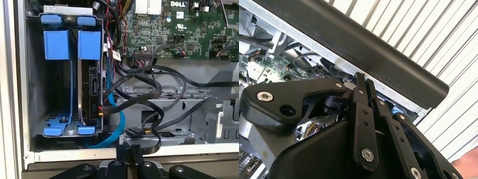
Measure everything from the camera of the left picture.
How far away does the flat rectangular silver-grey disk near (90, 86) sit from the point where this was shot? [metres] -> The depth is 0.183 metres.
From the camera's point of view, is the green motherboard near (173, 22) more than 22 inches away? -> no
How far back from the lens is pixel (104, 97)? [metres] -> The depth is 0.205 metres.
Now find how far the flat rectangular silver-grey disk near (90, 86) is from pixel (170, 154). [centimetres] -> approx 10.5 centimetres
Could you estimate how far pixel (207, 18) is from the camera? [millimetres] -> The camera is 339 millimetres from pixel (207, 18).
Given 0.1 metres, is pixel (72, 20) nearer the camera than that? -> no
